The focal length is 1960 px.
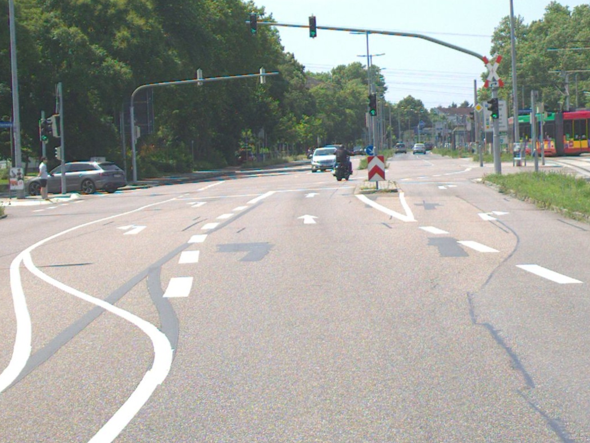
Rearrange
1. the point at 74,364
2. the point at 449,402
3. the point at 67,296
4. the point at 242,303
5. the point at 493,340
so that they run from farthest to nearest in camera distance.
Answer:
the point at 67,296, the point at 242,303, the point at 493,340, the point at 74,364, the point at 449,402

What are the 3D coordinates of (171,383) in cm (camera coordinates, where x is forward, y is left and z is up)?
(1286, 81, -105)

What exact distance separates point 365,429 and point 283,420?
59 cm

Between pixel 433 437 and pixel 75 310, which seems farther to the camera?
pixel 75 310

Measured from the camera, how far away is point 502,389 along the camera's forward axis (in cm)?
1235

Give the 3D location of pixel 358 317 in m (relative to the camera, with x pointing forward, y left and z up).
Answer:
(17.57, -0.57, -0.86)

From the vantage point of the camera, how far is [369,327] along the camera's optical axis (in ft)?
54.3

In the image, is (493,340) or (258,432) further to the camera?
(493,340)

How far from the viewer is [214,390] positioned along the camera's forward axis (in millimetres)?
12489

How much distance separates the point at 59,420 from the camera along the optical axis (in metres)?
11.2

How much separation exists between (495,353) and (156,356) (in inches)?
98.4

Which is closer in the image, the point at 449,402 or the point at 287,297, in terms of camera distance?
the point at 449,402

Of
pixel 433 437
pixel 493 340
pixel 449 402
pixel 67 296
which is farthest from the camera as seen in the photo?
pixel 67 296

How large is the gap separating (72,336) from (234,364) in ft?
9.33

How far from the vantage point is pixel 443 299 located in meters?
19.2

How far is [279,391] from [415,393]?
0.87m

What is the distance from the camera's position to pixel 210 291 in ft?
68.2

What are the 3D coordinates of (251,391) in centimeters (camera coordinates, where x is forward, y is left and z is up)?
(1245, 27, -107)

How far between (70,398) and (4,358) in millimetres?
2774

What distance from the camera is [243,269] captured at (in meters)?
24.0

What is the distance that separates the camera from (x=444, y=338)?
15.6 meters

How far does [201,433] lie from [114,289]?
11.2 meters

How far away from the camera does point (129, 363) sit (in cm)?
1411
